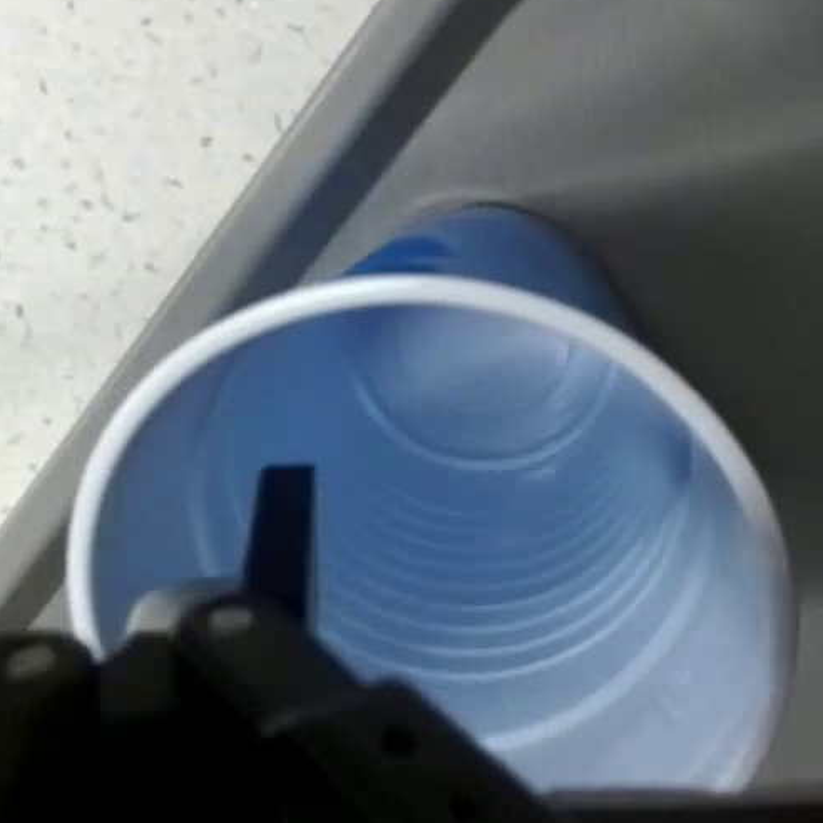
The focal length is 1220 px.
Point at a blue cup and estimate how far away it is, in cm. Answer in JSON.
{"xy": [552, 556], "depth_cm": 23.4}
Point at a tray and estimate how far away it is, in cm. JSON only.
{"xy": [671, 57], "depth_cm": 23.6}
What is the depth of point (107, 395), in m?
0.274
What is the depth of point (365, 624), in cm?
21.8
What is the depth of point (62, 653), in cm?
11.3
